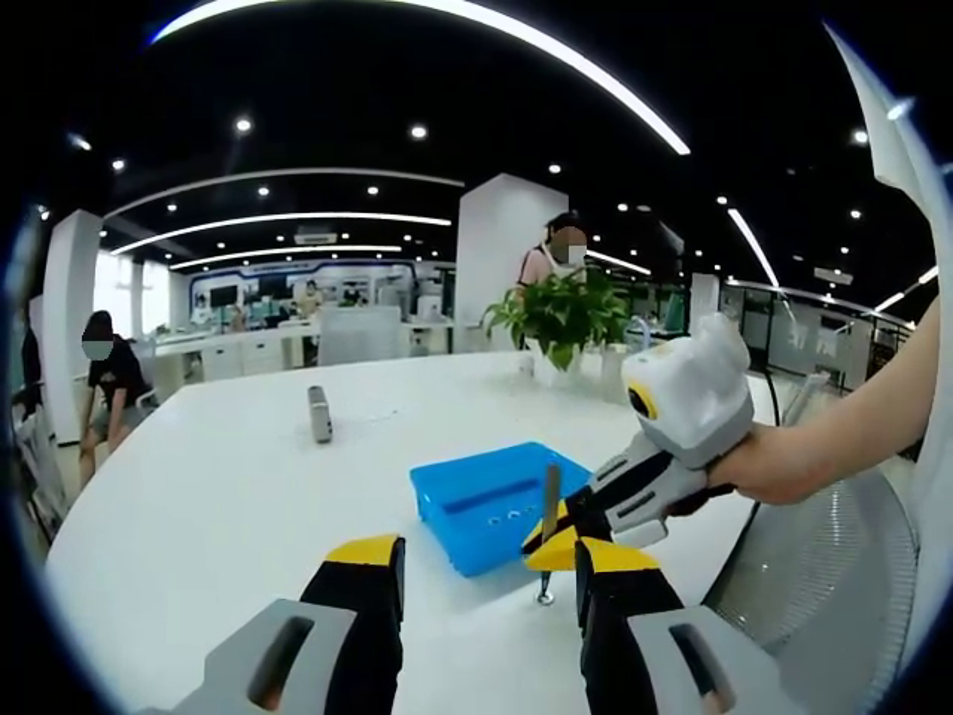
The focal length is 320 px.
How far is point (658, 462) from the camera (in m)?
0.192
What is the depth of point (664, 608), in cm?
5.8
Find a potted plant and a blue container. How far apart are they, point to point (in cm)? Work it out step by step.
Potted plant: pixel (568, 313), depth ≈ 70.9 cm
Blue container: pixel (481, 499), depth ≈ 34.5 cm
Offset across the image ≈ 35.6 cm
Depth offset = 70.9 - 34.5 = 36.4 cm
Total distance = sqrt(offset across the image^2 + depth offset^2) = sqrt(35.6^2 + 36.4^2) = 50.9 cm
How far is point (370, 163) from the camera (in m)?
2.723
